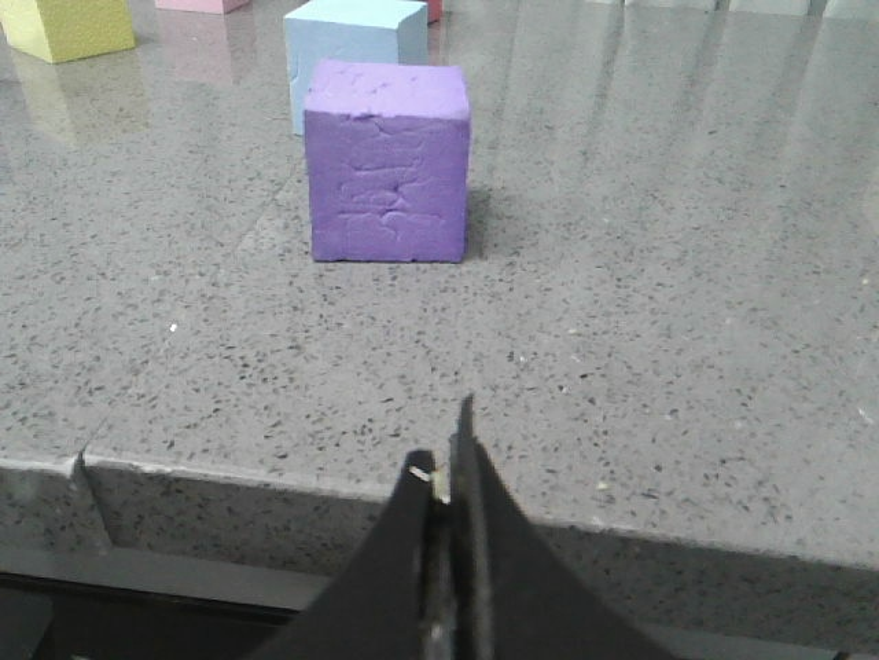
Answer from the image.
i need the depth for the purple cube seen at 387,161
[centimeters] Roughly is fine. It's 24 centimeters away.
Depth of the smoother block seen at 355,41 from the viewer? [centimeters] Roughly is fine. Approximately 33 centimeters.
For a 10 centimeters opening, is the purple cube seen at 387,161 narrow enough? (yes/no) yes
